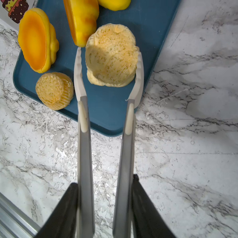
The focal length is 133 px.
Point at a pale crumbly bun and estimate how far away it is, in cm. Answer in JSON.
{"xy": [111, 55], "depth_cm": 17.8}
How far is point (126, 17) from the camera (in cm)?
23.8
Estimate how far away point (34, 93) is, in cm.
28.8
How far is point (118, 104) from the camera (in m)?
0.238
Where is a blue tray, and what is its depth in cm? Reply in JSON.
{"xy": [103, 109], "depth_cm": 24.5}
